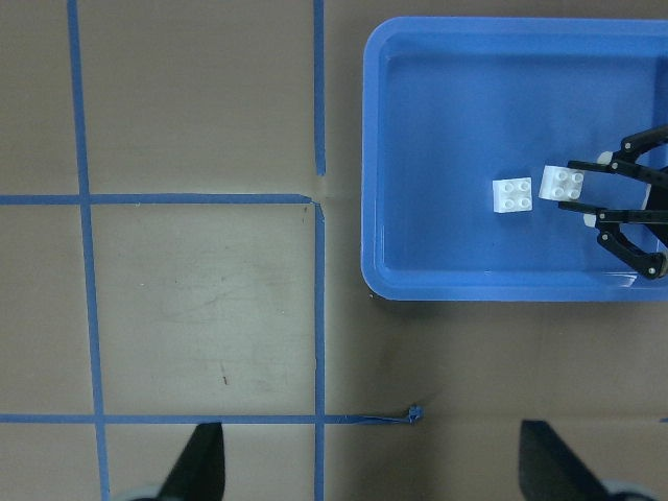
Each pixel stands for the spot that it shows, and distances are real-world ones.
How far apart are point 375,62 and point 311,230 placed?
6.92 inches

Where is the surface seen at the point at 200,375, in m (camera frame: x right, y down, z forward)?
(-0.150, 0.137, 0.527)

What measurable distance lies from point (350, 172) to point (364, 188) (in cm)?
4.3

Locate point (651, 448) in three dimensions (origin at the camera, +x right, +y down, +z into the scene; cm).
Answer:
(34.9, 22.1, 53.5)

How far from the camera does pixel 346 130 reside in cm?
49.3

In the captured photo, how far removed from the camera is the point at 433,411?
0.529 metres

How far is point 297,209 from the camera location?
50.3 cm

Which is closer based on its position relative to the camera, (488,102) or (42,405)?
(488,102)

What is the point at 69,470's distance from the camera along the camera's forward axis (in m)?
0.542

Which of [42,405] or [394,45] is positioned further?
[42,405]

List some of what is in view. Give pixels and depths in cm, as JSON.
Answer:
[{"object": "tray", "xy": [375, 157], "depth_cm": 45.9}]

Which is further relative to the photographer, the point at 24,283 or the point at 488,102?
the point at 24,283

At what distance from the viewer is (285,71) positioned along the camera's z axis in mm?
486

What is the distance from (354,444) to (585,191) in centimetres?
36.4

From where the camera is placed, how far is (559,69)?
18.84 inches

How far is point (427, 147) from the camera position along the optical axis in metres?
0.489

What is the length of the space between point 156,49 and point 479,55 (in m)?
0.323

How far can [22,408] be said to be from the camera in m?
0.532
